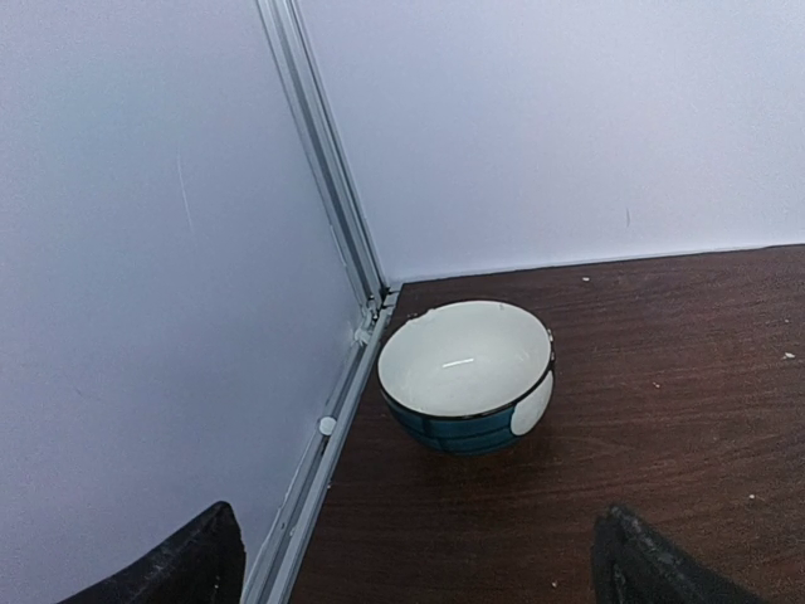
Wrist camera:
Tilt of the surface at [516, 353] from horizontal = 57 deg
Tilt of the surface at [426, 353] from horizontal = 63 deg
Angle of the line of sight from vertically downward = 60 deg
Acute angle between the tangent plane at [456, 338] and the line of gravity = 29 deg
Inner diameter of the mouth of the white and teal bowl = 10.6 cm
